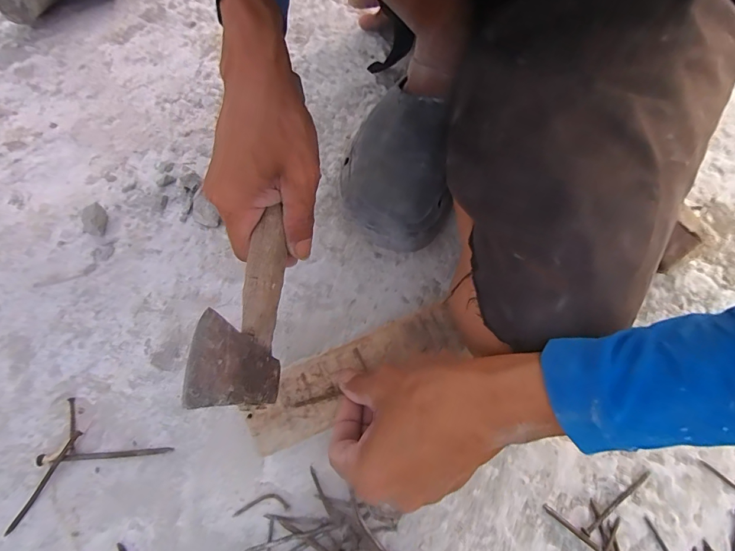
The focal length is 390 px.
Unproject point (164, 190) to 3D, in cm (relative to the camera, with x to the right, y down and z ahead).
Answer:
(-21.2, -8.9, 41.2)

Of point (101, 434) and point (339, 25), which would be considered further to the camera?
point (339, 25)

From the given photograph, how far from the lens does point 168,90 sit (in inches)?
18.89

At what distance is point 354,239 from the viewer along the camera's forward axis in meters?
0.397

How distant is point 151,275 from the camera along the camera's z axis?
1.220 feet

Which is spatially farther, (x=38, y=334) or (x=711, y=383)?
(x=38, y=334)

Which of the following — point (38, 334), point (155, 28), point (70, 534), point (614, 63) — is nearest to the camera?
point (614, 63)

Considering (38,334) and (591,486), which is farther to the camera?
(38,334)

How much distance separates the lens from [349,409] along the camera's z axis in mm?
284

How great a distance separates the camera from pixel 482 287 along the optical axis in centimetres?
23.7

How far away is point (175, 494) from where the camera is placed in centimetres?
30.0

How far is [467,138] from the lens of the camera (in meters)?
0.296

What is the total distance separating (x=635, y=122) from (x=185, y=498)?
0.404 metres

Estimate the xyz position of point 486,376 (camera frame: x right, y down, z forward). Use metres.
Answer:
(0.061, 0.051, 0.201)

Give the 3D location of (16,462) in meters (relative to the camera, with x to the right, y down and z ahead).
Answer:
(-0.269, 0.143, 0.302)

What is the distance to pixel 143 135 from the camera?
44.8cm

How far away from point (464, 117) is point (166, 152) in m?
0.325

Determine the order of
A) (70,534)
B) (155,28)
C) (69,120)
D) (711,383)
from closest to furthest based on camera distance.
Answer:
(711,383) → (70,534) → (69,120) → (155,28)

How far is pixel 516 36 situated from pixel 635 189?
158 millimetres

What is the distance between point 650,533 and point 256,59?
43.9 centimetres

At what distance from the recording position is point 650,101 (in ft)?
0.792

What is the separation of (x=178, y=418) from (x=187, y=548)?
0.300ft

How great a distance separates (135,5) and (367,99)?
1.163 ft
